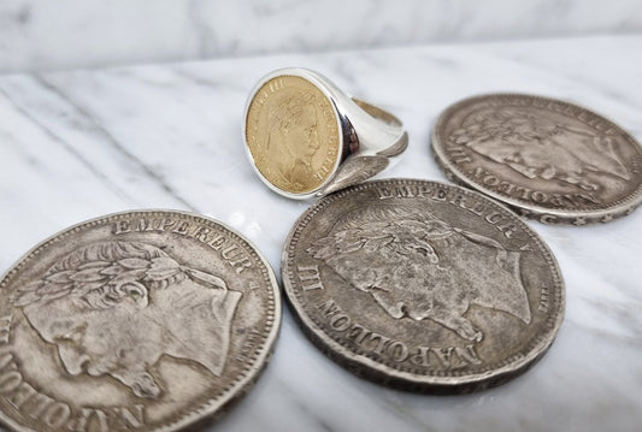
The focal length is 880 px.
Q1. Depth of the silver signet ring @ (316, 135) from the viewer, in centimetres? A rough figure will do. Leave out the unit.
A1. 12

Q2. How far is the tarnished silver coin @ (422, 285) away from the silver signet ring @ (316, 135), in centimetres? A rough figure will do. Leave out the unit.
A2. 3

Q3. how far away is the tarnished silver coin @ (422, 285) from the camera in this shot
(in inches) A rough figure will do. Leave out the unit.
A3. 5

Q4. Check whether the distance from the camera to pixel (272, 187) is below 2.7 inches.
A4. No

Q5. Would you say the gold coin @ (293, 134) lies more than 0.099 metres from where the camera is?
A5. Yes

